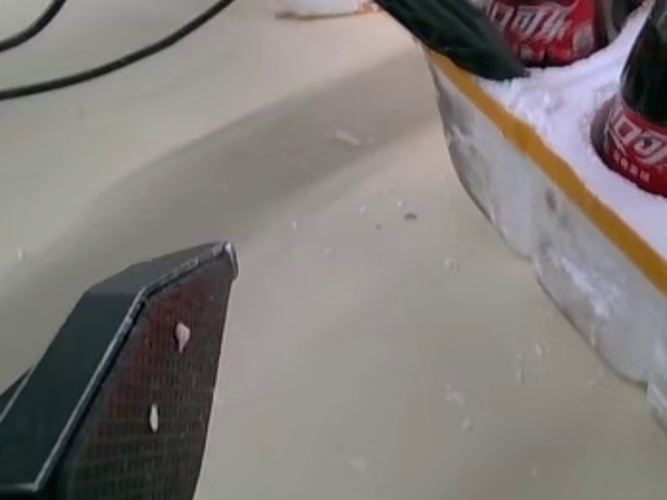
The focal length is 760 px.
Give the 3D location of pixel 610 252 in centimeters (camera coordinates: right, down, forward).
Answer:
(9.7, 0.1, 26.0)

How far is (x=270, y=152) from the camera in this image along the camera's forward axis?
1.502 ft

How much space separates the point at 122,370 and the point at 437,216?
338 mm

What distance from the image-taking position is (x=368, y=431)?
325 millimetres

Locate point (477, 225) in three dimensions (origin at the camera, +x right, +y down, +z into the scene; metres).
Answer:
(0.075, -0.012, 0.387)

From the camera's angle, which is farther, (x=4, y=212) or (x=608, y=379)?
(x=4, y=212)

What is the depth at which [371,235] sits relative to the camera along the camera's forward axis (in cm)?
39.7

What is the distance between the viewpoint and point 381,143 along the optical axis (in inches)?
17.50

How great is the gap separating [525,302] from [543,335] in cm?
1.9

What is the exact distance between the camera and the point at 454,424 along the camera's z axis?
319 millimetres

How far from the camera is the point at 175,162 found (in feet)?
1.53

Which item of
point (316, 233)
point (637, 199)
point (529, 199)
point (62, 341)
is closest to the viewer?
point (62, 341)

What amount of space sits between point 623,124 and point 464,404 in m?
0.14

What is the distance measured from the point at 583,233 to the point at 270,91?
0.28 metres

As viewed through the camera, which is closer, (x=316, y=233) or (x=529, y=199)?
(x=529, y=199)

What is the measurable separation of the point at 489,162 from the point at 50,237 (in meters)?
0.26

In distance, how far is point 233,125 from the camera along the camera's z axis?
48.3cm

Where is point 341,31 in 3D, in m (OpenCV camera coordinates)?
(0.006, -0.154, 0.531)

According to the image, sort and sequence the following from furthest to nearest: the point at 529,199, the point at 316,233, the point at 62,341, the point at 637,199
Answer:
1. the point at 316,233
2. the point at 529,199
3. the point at 637,199
4. the point at 62,341

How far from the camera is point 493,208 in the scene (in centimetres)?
35.6

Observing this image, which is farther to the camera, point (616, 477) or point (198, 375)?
point (616, 477)

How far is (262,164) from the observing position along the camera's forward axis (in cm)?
45.2

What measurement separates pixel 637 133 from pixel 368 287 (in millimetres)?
163
